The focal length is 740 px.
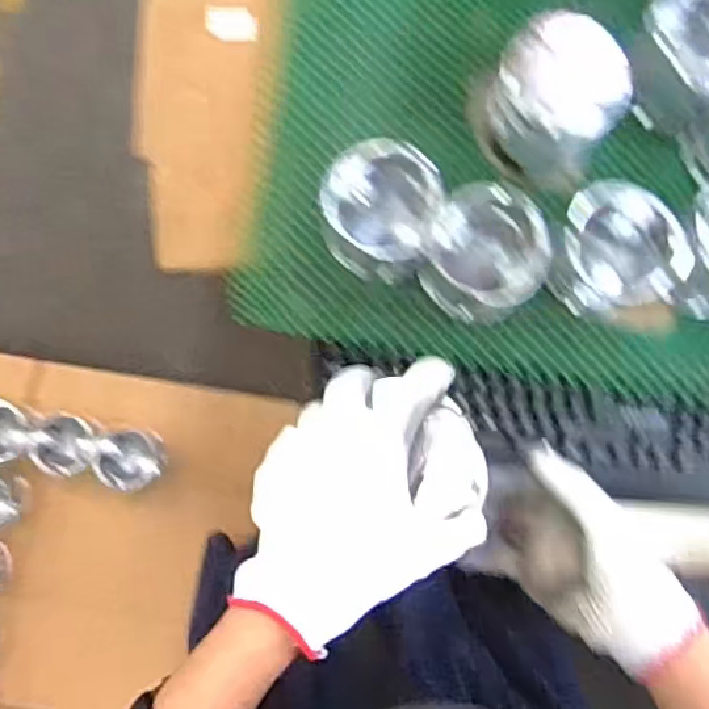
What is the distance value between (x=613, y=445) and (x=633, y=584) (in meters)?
0.309

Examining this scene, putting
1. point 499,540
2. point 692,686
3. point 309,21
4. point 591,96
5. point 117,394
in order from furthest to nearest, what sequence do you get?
point 117,394
point 309,21
point 591,96
point 499,540
point 692,686

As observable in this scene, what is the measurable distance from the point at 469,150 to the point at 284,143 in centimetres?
17.4

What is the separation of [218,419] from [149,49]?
83.1 centimetres

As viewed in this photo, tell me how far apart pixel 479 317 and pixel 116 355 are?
1.138m

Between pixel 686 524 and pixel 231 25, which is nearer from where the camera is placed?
pixel 686 524

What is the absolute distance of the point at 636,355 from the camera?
0.706m

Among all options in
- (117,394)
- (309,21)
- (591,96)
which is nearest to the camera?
(591,96)

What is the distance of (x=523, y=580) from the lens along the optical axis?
0.521 m

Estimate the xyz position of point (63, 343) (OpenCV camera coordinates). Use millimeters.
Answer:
(-630, -24, 1608)

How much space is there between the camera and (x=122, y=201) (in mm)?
1566

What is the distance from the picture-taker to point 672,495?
0.742 m

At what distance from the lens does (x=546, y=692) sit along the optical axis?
1.993 feet

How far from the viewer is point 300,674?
1.721 feet

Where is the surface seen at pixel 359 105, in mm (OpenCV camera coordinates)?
(4, -236, 705)

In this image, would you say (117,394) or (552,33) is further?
(117,394)

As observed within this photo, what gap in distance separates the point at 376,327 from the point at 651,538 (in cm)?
35.2

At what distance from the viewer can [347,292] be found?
0.680 meters

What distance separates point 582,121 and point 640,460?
33.8 centimetres

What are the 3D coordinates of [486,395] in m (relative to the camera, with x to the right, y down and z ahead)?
(0.131, 0.041, 0.738)

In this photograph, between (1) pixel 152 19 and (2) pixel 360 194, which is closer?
(2) pixel 360 194

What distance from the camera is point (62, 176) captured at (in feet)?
5.099

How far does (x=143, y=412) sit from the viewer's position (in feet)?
4.040
